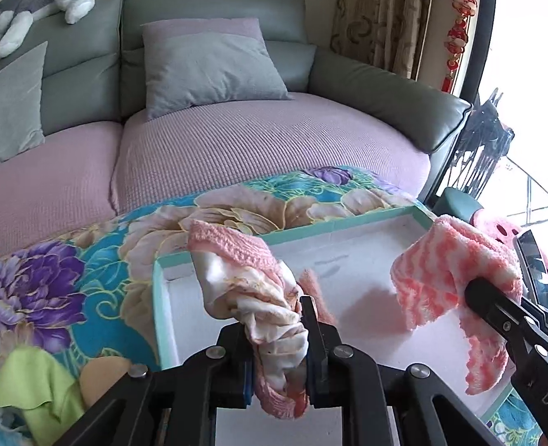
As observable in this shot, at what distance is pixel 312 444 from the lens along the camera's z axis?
0.118 metres

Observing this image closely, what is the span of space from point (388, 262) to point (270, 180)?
0.647ft

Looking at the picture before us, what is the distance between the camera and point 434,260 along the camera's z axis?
0.432ft

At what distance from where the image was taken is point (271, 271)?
0.092m

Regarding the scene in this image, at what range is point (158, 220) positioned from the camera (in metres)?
0.271

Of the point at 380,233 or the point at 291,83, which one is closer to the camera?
the point at 380,233

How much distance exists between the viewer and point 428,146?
62.2cm

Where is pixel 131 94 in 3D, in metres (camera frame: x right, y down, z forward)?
(-0.454, -0.420, 0.648)

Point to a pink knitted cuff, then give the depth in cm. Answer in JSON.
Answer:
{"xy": [236, 247], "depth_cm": 8.8}

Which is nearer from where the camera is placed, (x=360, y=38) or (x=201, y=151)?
(x=201, y=151)

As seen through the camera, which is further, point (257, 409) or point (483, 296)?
point (257, 409)

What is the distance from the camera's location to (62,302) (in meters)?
0.171

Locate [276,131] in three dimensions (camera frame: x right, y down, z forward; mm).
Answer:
(5, -184, 486)

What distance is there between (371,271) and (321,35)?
1526 millimetres

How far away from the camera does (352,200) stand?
0.328 metres

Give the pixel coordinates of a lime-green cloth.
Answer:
(35,385)

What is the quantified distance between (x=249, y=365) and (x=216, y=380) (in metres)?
0.013

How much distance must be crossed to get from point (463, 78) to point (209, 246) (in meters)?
1.320

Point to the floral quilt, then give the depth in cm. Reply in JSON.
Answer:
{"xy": [82, 244], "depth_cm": 22.8}

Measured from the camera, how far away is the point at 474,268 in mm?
106
